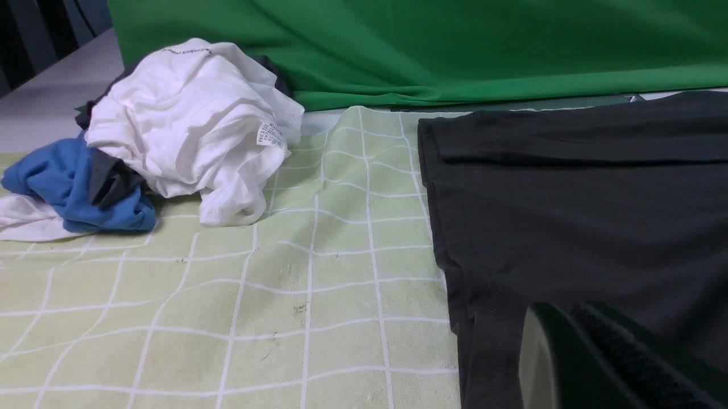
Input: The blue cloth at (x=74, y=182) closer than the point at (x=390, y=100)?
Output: Yes
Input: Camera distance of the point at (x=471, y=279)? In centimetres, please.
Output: Looks like 35.2 cm.
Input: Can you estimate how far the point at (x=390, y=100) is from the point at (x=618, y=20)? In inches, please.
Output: I get 11.0 in.
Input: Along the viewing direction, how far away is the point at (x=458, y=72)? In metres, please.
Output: The camera is 0.632 m from the point at (x=458, y=72).
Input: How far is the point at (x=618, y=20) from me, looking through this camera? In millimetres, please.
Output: It's 599 mm away.
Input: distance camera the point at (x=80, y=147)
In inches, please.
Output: Its depth is about 17.9 in.
